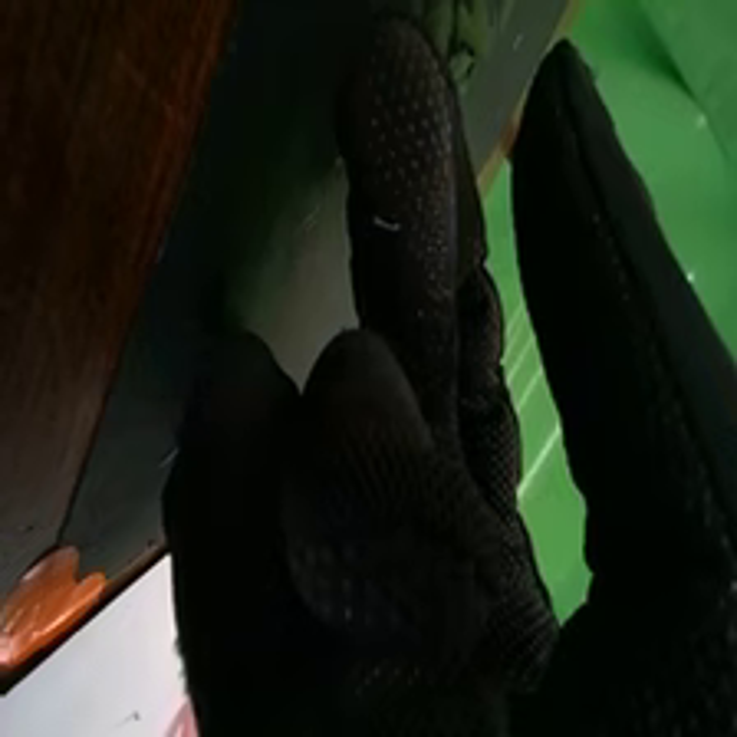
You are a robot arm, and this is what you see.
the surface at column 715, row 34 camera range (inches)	41
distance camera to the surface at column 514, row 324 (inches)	46
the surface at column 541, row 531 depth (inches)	48
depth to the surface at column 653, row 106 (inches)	43
